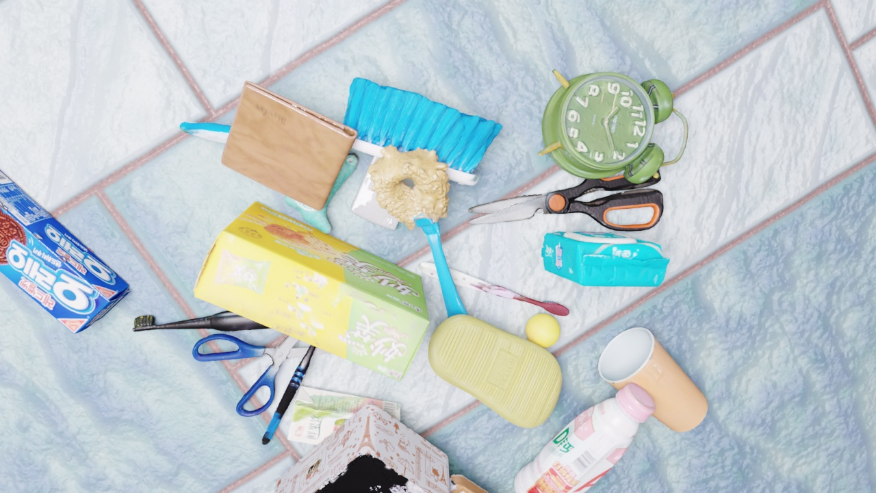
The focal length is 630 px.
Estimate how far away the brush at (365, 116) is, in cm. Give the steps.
Opposite edges: (180, 126), (477, 177)
True span parallel to the image plane ≈ 30.8 cm
Apparent span = √((477 − 180)² + (177 − 126)²) = 301 px
Depth = focal length × true span / apparent span = 630 × 30.8 / 301 = 64.5 cm
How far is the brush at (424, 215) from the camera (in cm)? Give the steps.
Opposite edges: (420, 148), (449, 316)
True span parallel to the image plane ≈ 18.1 cm
Apparent span = √((449 − 420)² + (316 − 148)²) = 170 px
Depth = focal length × true span / apparent span = 630 × 18.1 / 170 = 67.1 cm
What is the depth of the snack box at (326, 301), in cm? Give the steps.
Opposite edges: (213, 243), (426, 331)
True span parallel to the image plane ≈ 23.4 cm
Apparent span = √((426 − 213)² + (331 − 243)²) = 230 px
Depth = focal length × true span / apparent span = 630 × 23.4 / 230 = 64.1 cm
